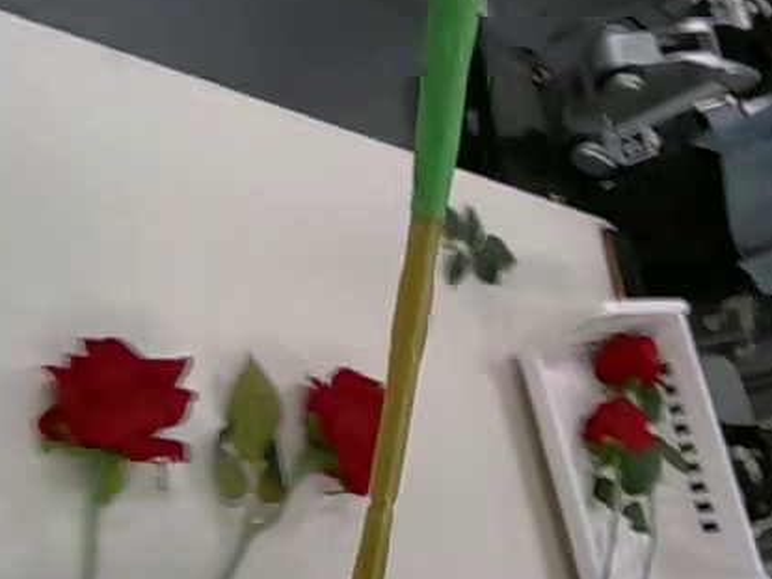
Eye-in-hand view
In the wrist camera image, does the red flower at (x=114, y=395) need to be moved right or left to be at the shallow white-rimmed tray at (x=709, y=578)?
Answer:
Right
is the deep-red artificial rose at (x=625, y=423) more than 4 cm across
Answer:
Yes
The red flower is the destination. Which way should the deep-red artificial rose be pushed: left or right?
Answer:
Left
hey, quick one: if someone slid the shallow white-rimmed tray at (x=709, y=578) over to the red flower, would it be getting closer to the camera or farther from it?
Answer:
Closer
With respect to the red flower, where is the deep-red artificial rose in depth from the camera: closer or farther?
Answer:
Farther
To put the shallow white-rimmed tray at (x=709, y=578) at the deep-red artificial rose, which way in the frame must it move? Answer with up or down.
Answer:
Up
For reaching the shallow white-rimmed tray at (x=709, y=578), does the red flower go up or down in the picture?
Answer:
Down
